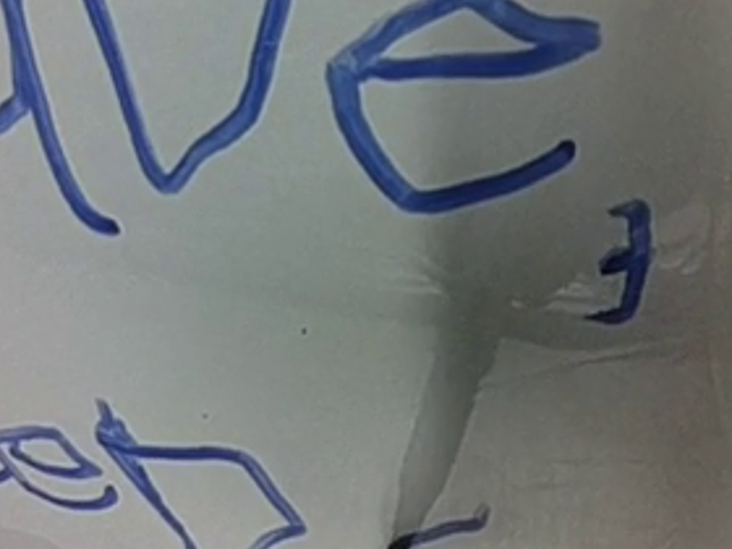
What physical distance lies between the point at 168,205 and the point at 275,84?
0.025 m

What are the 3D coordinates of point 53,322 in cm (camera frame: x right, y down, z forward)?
(-4.8, 0.8, 13.4)

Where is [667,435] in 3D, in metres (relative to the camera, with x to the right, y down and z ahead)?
(0.041, 0.023, 0.118)

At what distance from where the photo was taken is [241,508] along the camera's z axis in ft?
0.501

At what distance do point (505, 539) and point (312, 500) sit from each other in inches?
1.27

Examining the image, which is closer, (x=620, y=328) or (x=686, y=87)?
(x=686, y=87)

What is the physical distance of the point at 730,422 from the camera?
114 mm

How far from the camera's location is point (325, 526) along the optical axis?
150mm

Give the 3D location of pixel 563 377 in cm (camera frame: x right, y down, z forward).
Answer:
(2.6, 1.4, 11.6)

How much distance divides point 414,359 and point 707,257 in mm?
41

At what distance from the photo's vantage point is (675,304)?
10.4cm

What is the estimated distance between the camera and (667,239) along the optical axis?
99 mm

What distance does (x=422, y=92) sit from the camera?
0.095m

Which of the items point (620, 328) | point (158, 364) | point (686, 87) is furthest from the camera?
point (158, 364)

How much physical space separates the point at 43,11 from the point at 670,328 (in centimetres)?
8.5

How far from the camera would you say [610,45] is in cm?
8.6

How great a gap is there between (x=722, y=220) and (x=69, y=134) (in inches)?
3.17

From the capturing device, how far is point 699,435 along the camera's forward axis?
117 millimetres

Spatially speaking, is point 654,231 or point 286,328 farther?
point 286,328

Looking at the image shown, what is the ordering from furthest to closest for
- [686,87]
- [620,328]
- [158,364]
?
[158,364], [620,328], [686,87]

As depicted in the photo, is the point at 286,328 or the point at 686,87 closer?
the point at 686,87

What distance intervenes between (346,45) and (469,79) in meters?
0.014

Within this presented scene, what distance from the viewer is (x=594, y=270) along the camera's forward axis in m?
0.104
